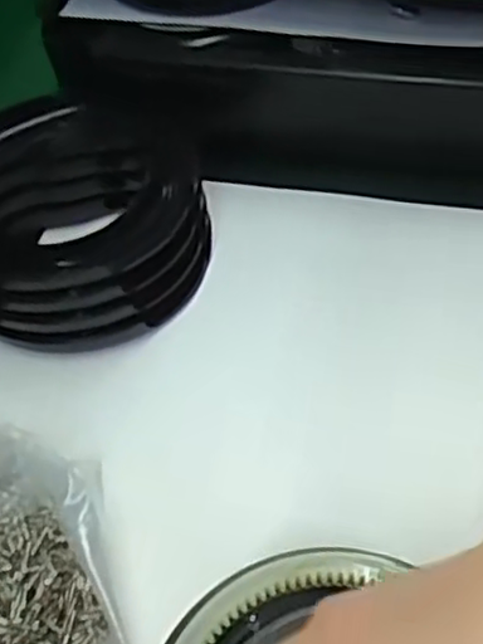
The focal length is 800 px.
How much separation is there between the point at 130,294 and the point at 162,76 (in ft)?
0.42

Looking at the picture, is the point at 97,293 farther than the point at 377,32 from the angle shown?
No

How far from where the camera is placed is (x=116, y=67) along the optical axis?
42.6 centimetres

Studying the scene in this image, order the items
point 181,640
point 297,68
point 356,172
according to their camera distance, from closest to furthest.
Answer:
point 181,640 < point 297,68 < point 356,172

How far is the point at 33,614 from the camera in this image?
0.986 feet

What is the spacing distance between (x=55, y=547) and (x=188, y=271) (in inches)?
5.81

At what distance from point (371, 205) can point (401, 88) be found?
0.07 metres

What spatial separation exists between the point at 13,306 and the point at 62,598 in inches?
5.20

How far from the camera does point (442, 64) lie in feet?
1.37

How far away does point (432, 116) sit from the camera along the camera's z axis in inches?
16.64

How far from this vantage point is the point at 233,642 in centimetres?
28.9

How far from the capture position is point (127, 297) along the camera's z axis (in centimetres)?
37.4

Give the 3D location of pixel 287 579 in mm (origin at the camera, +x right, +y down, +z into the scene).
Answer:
(17, 95, 297)

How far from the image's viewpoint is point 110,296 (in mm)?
370

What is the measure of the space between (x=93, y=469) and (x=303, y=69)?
0.741 feet

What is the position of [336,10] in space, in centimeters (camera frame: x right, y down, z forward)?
(5.2, -17.1, 43.7)

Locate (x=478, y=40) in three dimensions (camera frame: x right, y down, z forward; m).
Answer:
(0.127, -0.150, 0.421)

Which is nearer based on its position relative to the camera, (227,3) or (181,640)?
(181,640)

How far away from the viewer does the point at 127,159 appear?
16.70 inches

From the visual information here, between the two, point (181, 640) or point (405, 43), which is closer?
point (181, 640)

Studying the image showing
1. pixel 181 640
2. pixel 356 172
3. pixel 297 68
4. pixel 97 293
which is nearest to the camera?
pixel 181 640

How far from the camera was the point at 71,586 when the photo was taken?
1.000 ft

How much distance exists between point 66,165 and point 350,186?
15.6 cm
